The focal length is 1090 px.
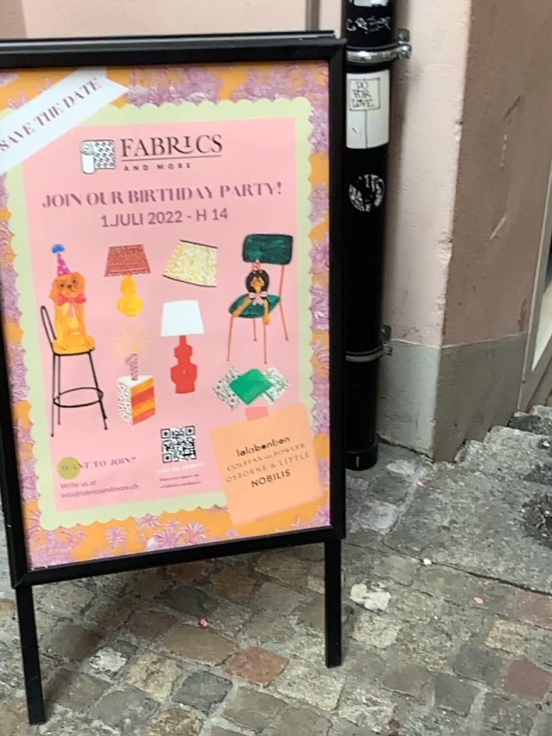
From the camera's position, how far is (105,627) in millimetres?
2174

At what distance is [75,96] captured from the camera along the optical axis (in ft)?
5.77

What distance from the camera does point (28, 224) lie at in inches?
69.7

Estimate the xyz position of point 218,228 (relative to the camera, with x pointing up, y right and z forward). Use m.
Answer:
(0.23, -0.10, 1.87)

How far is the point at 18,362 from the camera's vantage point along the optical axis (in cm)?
179

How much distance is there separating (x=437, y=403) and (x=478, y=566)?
0.54 metres

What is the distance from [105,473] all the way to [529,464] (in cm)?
140

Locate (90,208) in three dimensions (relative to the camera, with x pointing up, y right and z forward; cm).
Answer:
(26, -31, 180)

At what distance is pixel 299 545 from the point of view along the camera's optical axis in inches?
97.1

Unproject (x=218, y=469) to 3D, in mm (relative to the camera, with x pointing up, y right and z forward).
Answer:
(-183, -105, 1957)

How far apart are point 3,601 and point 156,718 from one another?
18.4 inches

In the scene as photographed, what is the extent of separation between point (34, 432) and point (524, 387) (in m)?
2.43

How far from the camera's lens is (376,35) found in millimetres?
2301

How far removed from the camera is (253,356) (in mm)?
1933

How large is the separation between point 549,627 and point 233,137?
1.20 metres

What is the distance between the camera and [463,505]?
8.71 feet

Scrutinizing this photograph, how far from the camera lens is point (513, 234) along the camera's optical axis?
3.21 metres

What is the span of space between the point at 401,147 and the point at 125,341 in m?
0.88
